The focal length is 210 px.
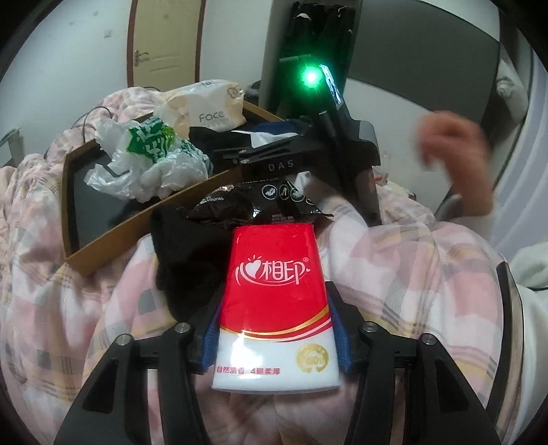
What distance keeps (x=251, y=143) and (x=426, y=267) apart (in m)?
0.232

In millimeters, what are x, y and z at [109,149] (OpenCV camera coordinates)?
(-188, -92, 168)

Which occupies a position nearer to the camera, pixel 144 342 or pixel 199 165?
pixel 144 342

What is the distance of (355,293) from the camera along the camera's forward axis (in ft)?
0.368

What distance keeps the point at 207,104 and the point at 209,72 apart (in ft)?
7.970

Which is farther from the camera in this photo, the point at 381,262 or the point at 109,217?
the point at 109,217

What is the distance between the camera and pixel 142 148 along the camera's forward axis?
0.173m

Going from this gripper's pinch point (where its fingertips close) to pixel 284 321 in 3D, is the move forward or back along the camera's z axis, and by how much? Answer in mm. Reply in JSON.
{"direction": "back", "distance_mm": 40}

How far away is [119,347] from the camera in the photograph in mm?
60

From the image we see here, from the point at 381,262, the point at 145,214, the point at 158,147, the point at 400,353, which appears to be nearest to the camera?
the point at 400,353

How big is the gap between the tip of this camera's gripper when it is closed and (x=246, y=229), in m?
0.041

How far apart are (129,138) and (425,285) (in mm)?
274

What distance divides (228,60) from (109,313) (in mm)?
2470

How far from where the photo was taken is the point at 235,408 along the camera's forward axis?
0.088 metres

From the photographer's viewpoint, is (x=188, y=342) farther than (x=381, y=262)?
No

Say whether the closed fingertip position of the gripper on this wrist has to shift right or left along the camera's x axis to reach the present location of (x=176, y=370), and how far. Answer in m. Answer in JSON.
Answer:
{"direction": "left", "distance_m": 0.034}

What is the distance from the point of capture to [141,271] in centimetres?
13.0

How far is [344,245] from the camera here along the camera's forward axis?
139 millimetres

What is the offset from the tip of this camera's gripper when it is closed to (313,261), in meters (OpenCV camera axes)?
(0.021, -0.018, -0.013)

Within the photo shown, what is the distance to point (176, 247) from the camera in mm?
112

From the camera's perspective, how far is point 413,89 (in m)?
0.673

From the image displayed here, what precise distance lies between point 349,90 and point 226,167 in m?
1.040

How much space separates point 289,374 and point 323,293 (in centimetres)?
4.5

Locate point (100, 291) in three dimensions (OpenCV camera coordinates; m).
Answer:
(-0.162, 0.055, 0.138)

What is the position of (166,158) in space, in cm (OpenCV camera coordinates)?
(-10.3, -6.9, 17.1)

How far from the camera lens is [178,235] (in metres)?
0.116

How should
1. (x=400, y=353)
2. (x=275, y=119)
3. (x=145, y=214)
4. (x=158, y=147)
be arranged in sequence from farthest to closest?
1. (x=275, y=119)
2. (x=158, y=147)
3. (x=145, y=214)
4. (x=400, y=353)
